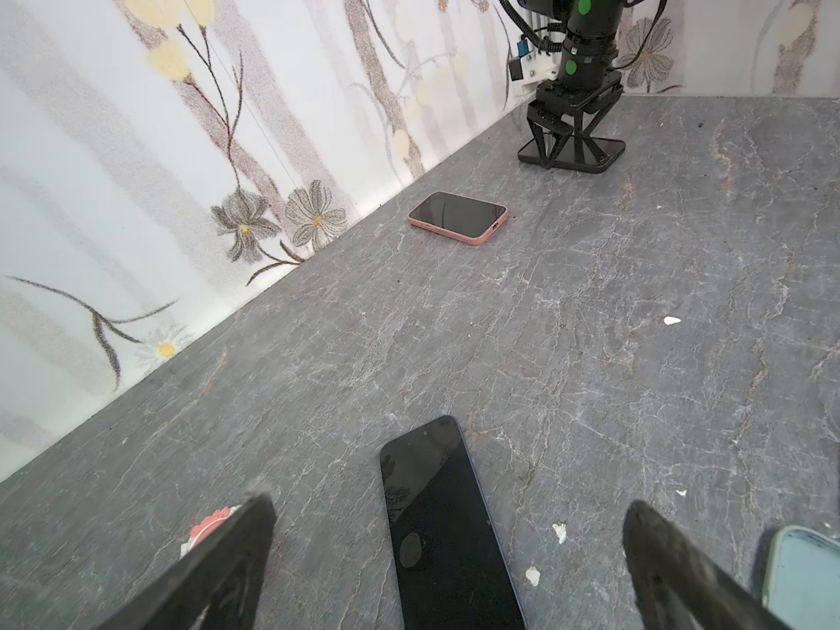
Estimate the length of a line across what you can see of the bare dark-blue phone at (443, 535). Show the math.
Real size ≈ 7.0 cm
Edges: (393, 553), (490, 520)
Size in pixels = √((490 - 393)² + (553 - 520)²) = 102 px
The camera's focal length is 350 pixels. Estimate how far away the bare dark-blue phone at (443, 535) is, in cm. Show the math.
Distance = focal length × real size / size in pixels = 350 × 7.0 / 102 = 24.0 cm
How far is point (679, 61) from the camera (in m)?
0.618
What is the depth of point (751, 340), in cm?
27.3
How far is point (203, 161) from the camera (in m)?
0.479
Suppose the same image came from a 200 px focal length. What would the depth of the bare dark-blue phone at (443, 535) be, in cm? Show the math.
Distance = focal length × real size / size in pixels = 200 × 7.0 / 102 = 13.7 cm
